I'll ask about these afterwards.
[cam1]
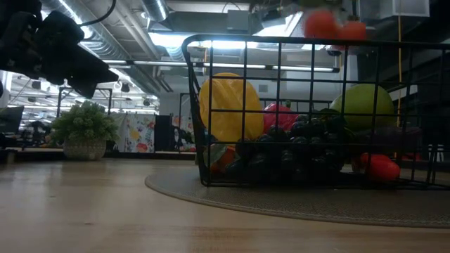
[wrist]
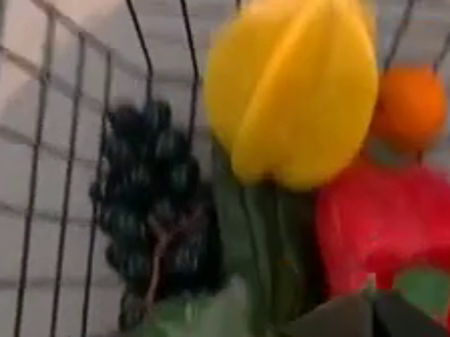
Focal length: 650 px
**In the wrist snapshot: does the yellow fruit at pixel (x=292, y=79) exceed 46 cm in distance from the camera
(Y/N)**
N

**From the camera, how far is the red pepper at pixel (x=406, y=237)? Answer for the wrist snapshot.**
24.9 cm

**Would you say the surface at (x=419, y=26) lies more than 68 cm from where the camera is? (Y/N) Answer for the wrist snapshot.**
N

